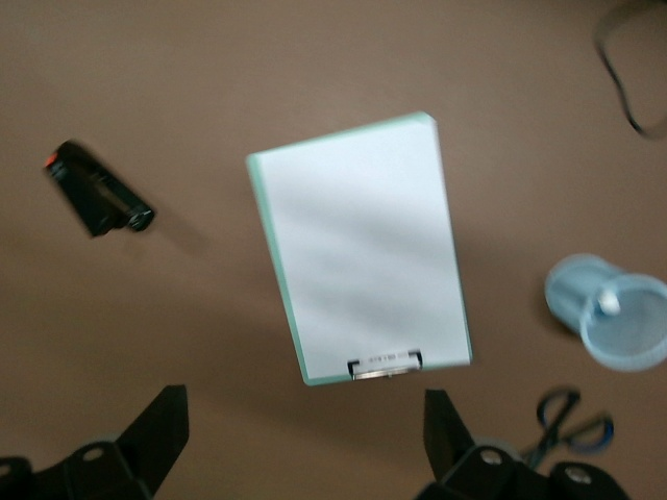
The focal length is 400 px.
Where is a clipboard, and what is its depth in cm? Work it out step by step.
Pixel: (361, 245)
Edge pixels: (339, 132), (378, 375)
Apparent span = √((378 − 339)² + (375 − 132)²) = 246 px
Actual span ≈ 30.8 cm
Depth = focal length × actual span / apparent span = 400 × 30.8 / 246 = 50.1 cm
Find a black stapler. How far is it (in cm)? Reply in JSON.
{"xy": [99, 186], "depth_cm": 47.9}
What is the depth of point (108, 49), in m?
0.48
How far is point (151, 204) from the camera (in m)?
0.52
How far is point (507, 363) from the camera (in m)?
0.50
